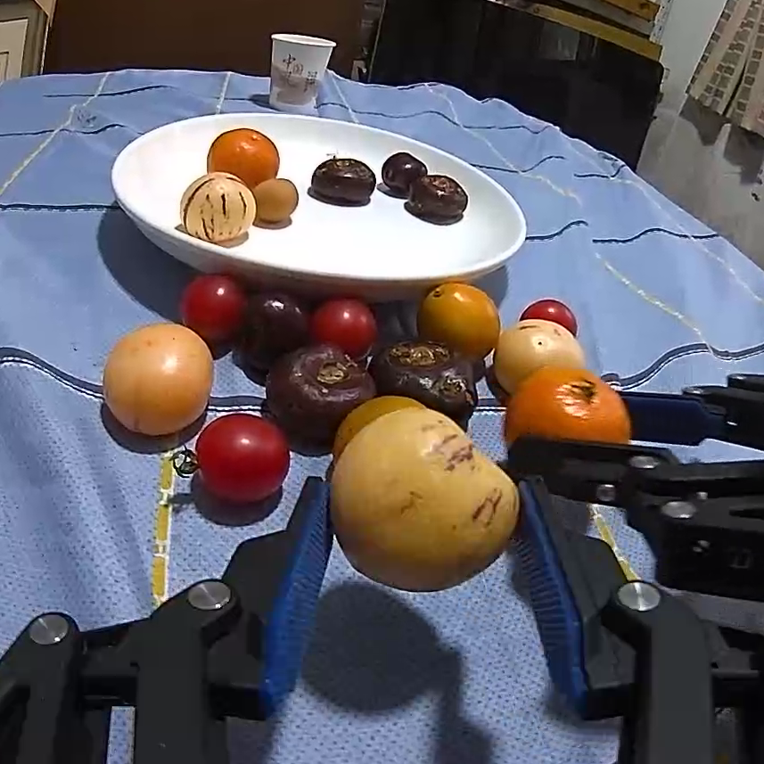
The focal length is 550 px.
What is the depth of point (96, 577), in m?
0.128
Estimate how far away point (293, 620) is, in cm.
8.1
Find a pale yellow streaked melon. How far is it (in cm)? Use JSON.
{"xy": [424, 500], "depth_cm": 10.4}
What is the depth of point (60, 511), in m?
0.139
